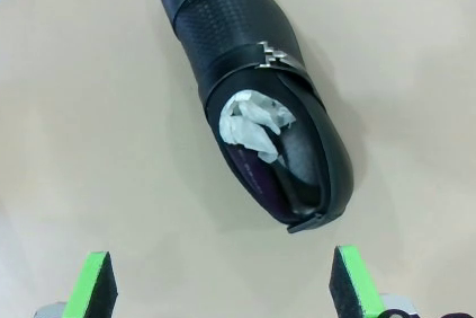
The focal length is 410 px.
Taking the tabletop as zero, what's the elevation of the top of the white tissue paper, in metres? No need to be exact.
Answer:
0.09 metres.
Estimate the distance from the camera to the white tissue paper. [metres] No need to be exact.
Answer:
0.29 metres.
